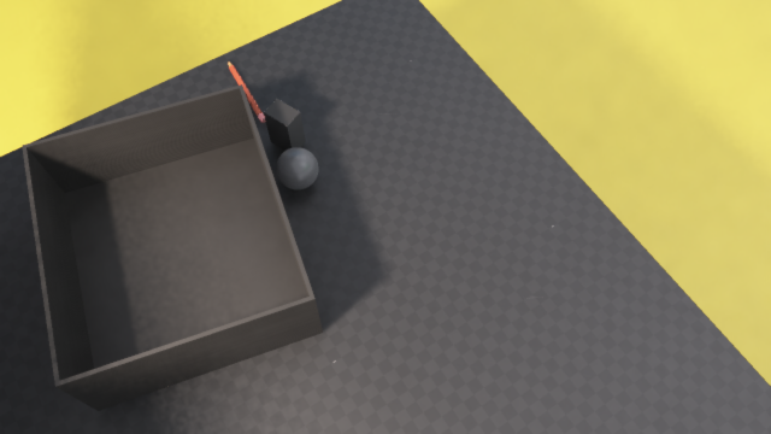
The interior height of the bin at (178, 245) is 110 mm.
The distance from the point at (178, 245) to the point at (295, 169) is 180 mm.
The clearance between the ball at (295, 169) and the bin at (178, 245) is 8 mm.
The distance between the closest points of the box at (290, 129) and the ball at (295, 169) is 12 mm.
